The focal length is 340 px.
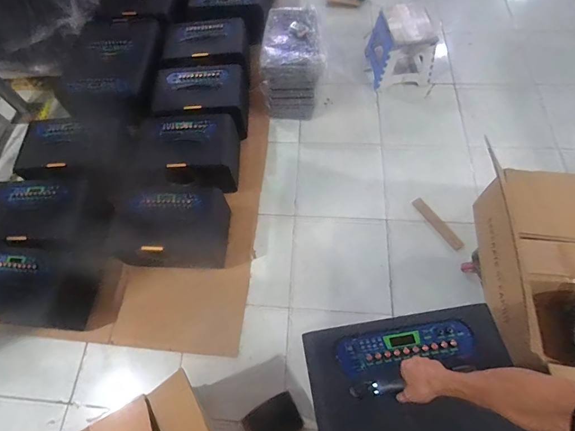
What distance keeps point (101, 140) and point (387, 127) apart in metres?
1.32

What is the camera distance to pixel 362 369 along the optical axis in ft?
2.47

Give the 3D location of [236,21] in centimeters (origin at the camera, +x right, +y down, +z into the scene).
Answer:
(-26.7, -100.7, 170.9)

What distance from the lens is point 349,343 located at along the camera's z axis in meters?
0.79

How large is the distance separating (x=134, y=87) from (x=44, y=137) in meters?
0.46

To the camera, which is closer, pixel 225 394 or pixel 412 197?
pixel 225 394

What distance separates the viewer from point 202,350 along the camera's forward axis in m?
1.35

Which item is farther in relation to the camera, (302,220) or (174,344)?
(302,220)

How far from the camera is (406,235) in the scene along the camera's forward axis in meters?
1.44

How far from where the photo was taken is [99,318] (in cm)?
134.5

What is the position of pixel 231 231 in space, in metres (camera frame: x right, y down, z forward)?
(-0.247, 0.069, 1.492)

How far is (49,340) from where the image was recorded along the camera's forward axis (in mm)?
1320

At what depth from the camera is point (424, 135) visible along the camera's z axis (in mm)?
1643

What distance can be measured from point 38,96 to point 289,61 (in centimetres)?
145.2

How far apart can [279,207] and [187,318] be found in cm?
60.6

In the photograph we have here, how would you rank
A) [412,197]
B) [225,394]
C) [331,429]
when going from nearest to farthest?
[331,429], [225,394], [412,197]

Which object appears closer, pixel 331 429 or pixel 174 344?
pixel 331 429

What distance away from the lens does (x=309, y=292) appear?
1402 millimetres

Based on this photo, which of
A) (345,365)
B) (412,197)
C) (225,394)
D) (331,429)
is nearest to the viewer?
(345,365)

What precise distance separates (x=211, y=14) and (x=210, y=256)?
1300 mm

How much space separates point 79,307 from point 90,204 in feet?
1.35

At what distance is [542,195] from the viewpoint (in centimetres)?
111.6

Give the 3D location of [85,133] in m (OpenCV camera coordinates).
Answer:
(-0.907, -0.369, 1.473)
